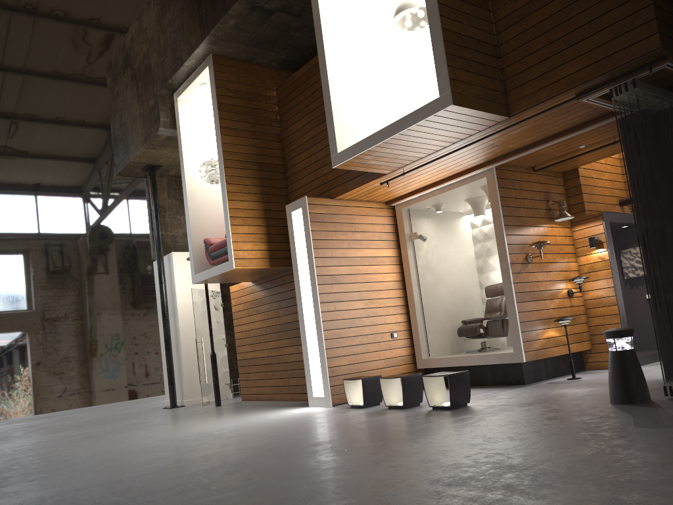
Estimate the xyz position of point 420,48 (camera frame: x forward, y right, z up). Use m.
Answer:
(8.39, 1.21, 3.35)

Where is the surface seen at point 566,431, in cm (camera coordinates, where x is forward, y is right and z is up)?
(444, 176, -114)

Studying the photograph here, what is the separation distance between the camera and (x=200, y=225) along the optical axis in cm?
1039

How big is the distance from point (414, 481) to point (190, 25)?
8.37 metres

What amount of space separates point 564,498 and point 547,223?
253 inches

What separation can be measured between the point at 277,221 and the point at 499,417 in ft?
17.6

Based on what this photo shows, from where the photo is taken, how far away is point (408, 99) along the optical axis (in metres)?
8.18

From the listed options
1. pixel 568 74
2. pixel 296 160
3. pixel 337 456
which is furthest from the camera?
pixel 296 160

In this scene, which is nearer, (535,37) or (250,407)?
(535,37)

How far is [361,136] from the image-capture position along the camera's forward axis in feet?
24.6

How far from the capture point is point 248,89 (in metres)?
9.71

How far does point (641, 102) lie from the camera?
5493mm

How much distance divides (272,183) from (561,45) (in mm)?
5158

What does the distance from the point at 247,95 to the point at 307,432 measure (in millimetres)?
5999

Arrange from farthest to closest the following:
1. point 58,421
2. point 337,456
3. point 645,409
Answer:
point 58,421, point 645,409, point 337,456

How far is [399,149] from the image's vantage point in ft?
22.7

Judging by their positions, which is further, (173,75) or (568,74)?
(173,75)

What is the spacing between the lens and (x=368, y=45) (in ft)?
25.8

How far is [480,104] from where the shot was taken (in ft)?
19.8

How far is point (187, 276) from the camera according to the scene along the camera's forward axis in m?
12.4

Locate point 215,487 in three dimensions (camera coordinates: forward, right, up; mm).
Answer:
(4008, -835, -1417)

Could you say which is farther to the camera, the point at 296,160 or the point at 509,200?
the point at 296,160

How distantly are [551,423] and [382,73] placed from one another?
520 centimetres
